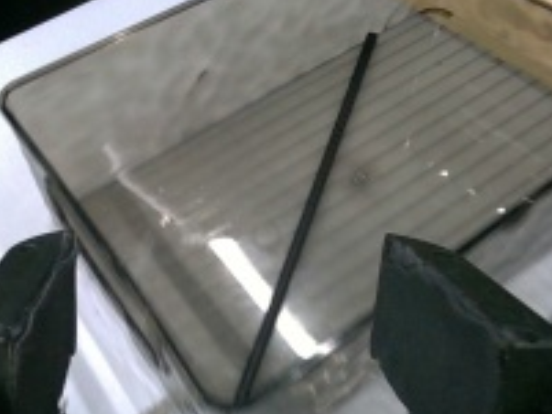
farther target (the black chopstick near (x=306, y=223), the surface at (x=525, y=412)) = black chopstick near (x=306, y=223)
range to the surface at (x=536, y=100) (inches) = 12.9
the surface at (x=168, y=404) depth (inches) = 8.8
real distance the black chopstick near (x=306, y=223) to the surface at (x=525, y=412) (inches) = 8.0
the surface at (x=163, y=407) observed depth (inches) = 8.7
